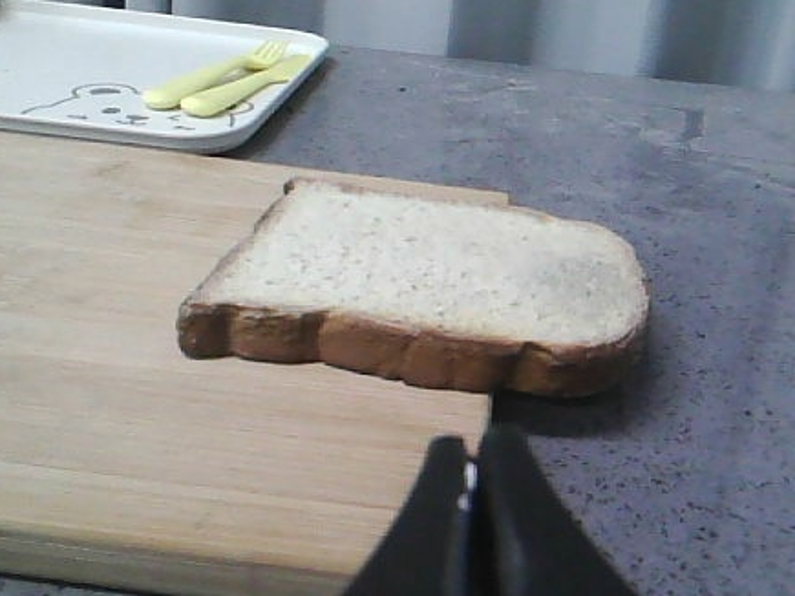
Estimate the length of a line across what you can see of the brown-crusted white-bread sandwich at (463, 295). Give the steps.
Actual size ≈ 13.6 cm
Edge pixels: (218, 264), (646, 318)
Size in pixels = √((646 - 218)² + (318 - 264)²) = 431 px
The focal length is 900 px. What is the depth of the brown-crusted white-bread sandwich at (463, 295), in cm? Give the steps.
Depth = focal length · actual size / size in pixels = 900 · 13.6 / 431 = 28.4 cm
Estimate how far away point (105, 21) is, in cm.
68.4
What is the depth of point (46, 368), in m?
0.254
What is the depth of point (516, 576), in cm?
7.9
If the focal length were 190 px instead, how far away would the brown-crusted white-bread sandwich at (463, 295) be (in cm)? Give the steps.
Depth = focal length · actual size / size in pixels = 190 · 13.6 / 431 = 6.0 cm
